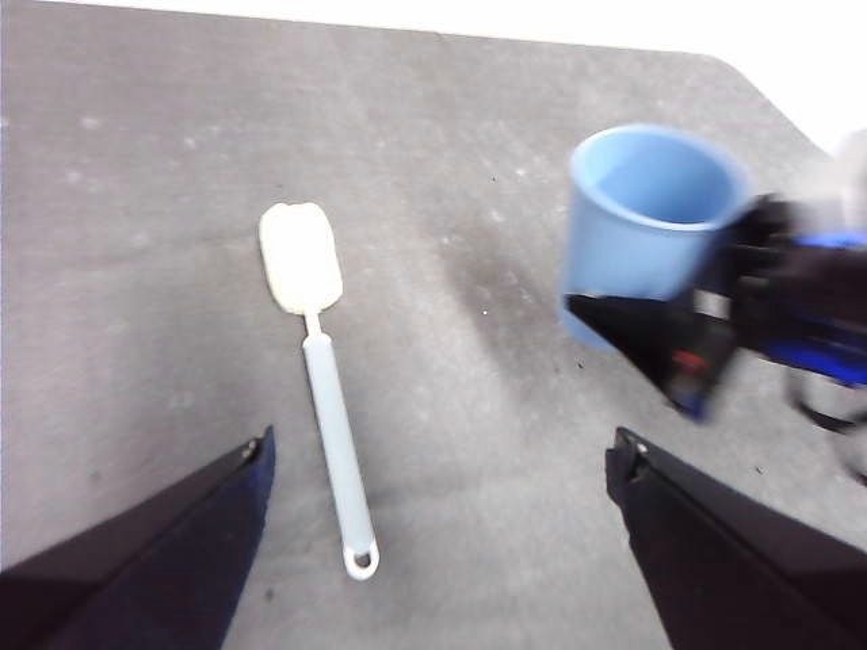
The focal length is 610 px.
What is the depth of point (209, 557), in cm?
10.0
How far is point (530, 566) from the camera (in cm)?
39.7
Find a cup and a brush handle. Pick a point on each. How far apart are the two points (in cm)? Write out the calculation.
Cup: pixel (657, 195), depth ≈ 35.8 cm
Brush handle: pixel (354, 515), depth ≈ 37.0 cm
Difference in the image plane ≈ 26.0 cm
Depth difference = 37.0 - 35.8 = 1.2 cm
Distance = sqrt(difference in the image plane^2 + depth difference^2) = sqrt(26.0^2 + 1.2^2) = 26.0 cm
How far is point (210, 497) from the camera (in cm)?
10.0
